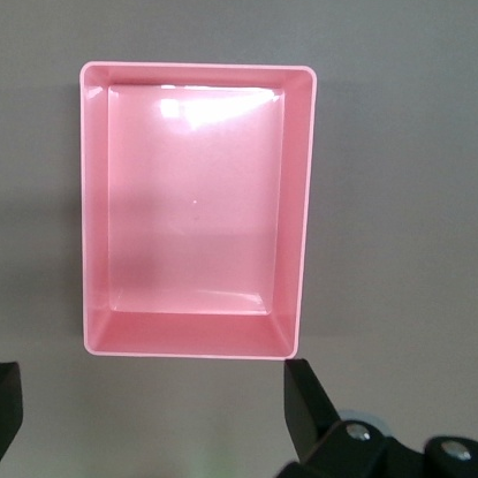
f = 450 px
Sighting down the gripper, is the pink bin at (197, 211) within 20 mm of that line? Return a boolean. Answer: false
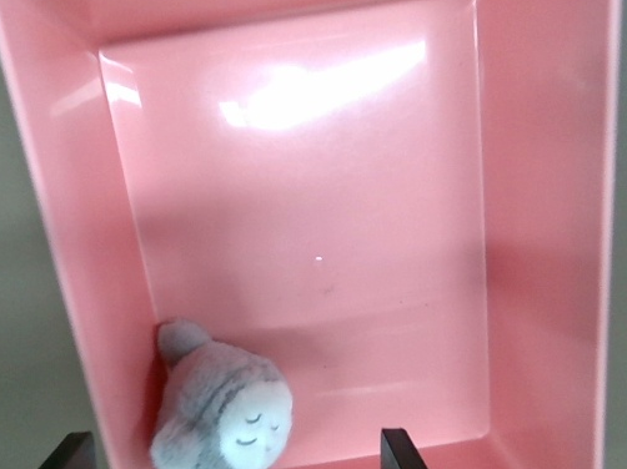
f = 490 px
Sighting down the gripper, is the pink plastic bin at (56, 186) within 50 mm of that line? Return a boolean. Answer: false
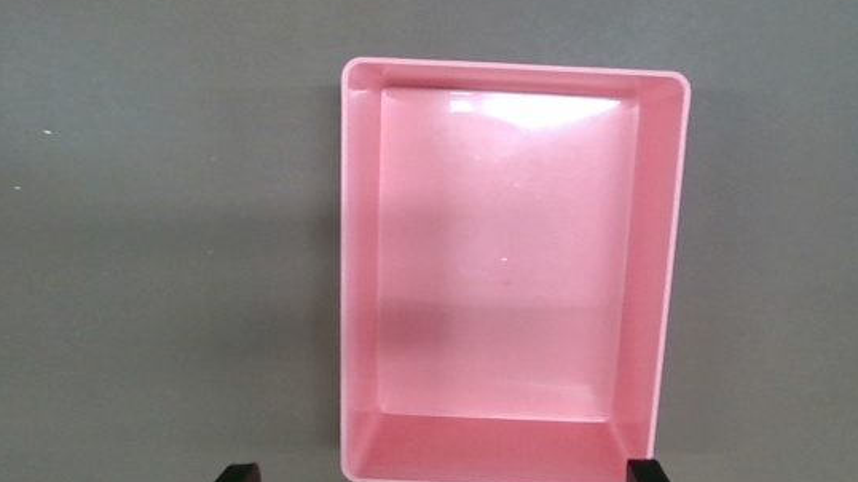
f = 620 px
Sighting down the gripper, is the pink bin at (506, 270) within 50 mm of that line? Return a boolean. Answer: true
